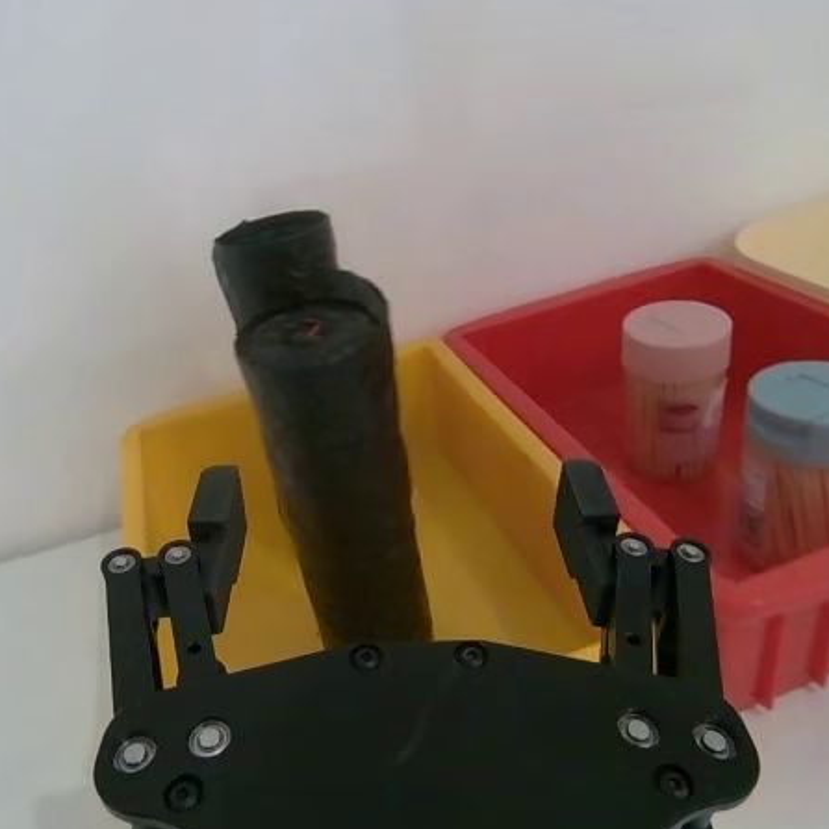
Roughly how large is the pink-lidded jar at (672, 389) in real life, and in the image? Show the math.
True span ≈ 9.4 cm
Opposite edges: (667, 477), (679, 301)
Apparent span = √((679 − 667)² + (477 − 301)²) = 176 px
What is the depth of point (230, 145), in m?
0.365
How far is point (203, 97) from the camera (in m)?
0.350
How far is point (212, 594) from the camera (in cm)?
15.0
